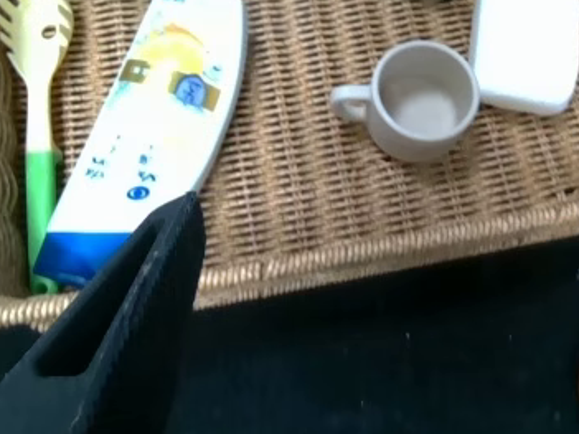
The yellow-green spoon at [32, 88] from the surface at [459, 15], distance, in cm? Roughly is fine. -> 25 cm
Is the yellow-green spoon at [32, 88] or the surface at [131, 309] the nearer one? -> the surface at [131, 309]
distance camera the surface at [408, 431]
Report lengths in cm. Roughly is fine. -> 27 cm
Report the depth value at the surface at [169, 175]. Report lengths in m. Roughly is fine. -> 0.27 m
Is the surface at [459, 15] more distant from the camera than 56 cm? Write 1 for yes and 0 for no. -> 0
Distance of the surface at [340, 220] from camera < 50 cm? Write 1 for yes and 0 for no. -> 1
